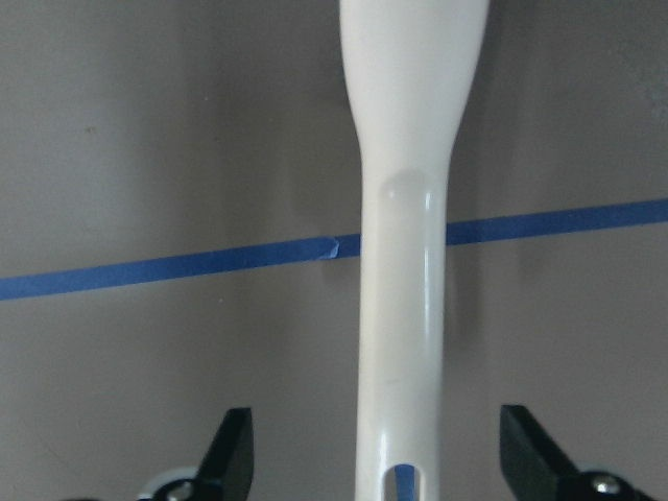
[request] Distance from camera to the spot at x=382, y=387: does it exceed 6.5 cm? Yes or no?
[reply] yes
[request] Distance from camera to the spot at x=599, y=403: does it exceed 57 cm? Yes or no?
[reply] no
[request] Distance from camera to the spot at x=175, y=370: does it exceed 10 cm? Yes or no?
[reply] yes
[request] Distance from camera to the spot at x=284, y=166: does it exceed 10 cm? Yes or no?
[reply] yes
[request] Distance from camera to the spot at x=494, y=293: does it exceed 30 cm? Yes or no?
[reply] no
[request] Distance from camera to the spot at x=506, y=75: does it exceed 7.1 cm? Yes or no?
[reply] yes
